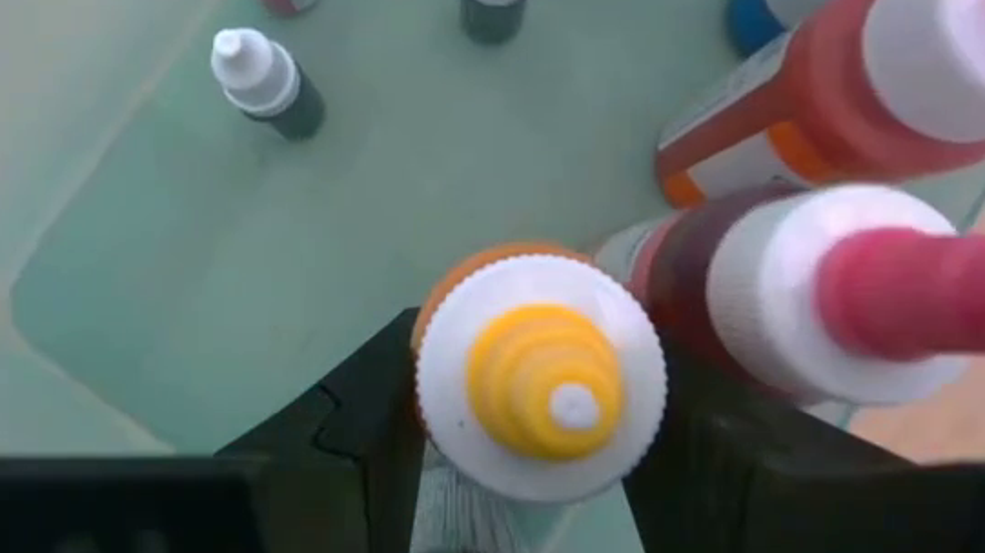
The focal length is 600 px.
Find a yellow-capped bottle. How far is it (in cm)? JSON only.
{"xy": [538, 346], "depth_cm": 6.4}
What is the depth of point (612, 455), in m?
0.07
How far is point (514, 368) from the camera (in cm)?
6.5
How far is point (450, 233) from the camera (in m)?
0.17
